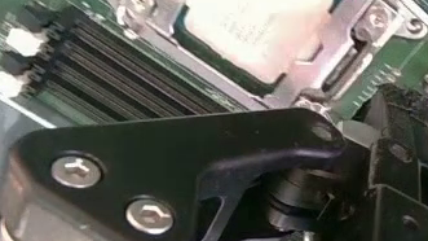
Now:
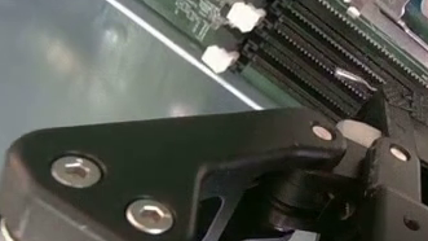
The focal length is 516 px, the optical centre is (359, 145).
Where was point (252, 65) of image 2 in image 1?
[47, 89]
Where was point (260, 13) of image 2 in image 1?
[40, 38]
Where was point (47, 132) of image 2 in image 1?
on the gripper
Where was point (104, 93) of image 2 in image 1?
out of view
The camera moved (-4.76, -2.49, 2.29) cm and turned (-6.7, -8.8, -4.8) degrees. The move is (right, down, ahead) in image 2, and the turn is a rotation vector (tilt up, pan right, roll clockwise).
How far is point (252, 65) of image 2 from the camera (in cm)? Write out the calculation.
Match in image 1: (47, 89)
Lens distortion: small
Corrected for the turn = (47, 89) rotated by (6.7, 8.8, 4.8) degrees = (149, 12)
Disparity in x = 149 - 252 = -103 px
Pixels from centre = 149 - 359 = -210 px
Depth = (focal length · move right - pixels from centre · move ahead) / disparity = (516 · (-4.76) - (-210) · 2.29) / (-103) = (-2456.16 - (-480.9)) / (-103) = -1975.26 / (-103) = 19.2 cm
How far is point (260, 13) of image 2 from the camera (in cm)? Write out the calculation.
Match in image 1: (40, 38)
Lens distortion: too large to triangulate
Estimated depth ≈ 16.4 cm
